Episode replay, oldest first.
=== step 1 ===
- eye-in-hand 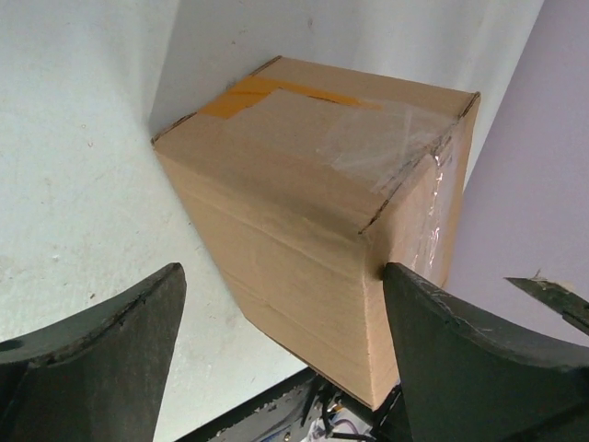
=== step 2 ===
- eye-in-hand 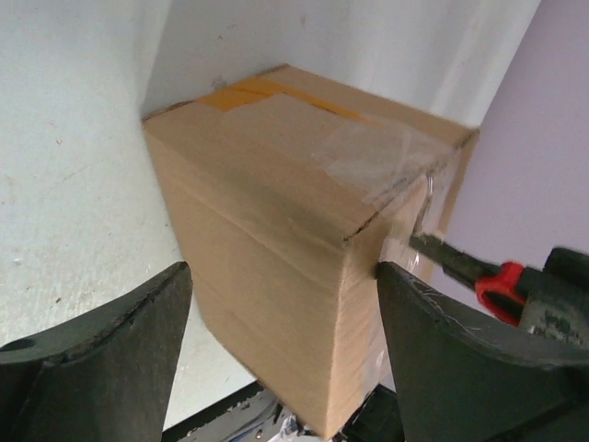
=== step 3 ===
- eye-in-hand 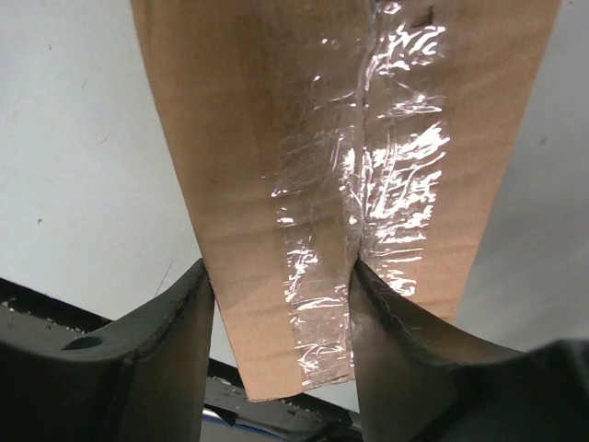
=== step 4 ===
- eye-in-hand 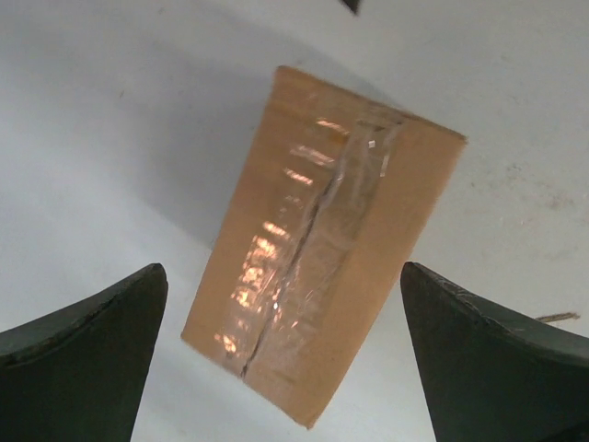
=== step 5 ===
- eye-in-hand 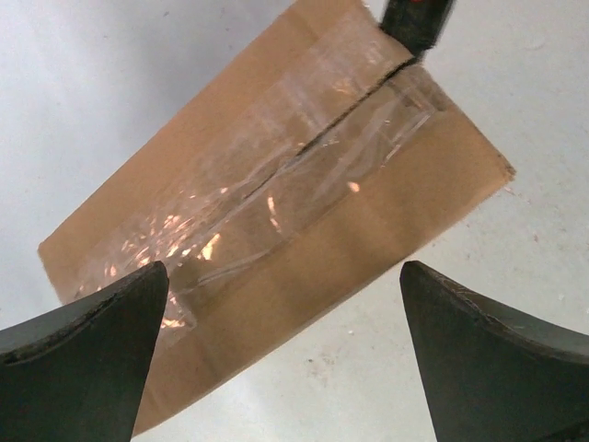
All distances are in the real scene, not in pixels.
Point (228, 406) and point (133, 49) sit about 12 inches from each other.
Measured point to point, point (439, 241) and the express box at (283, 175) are 5 inches apart.
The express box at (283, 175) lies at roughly 5 inches from the camera.
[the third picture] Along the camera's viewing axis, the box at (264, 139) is 4 inches out.
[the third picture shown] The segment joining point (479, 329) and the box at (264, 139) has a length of 17 inches.
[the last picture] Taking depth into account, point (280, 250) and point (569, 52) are 8 inches apart.
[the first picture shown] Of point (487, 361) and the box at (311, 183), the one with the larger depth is the box at (311, 183).
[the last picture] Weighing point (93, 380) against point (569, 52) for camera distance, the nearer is point (93, 380).
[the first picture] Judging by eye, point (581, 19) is 26 inches from the camera.
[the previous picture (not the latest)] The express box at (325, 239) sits 8 inches from the camera.
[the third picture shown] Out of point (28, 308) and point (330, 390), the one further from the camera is point (330, 390).
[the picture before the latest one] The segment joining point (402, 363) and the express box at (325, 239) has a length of 7 inches.
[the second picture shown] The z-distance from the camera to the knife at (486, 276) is 6 inches.
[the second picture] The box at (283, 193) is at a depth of 6 inches.
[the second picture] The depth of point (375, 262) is 6 inches.
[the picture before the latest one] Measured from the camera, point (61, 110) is 15 inches away.
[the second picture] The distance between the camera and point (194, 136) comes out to 7 inches.
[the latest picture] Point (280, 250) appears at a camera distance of 5 inches.
